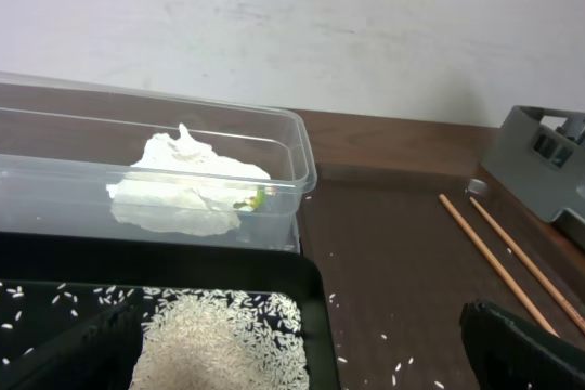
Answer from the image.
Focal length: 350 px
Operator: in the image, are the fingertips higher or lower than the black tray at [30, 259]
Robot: lower
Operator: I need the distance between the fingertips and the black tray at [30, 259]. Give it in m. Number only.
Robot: 0.246
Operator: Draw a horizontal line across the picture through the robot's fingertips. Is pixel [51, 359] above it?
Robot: no
